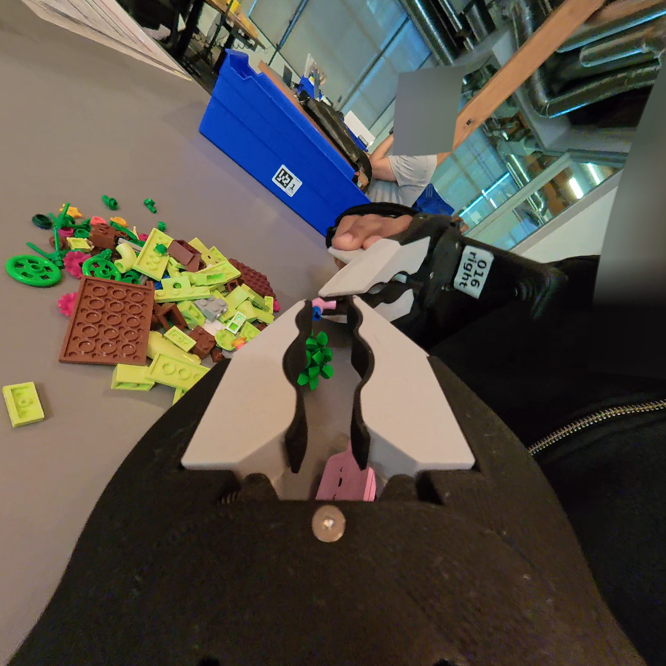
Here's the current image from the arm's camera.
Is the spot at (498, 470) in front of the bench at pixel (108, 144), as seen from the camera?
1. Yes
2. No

1

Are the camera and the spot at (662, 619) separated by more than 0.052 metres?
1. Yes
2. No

1

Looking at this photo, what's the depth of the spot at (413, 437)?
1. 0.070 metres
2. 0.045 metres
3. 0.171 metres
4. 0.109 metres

1

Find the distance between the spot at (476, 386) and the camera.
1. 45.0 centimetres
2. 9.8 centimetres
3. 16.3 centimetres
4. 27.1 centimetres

4

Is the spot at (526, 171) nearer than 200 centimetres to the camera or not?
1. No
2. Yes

1

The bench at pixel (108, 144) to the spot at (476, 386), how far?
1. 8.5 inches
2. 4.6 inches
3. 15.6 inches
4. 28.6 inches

3

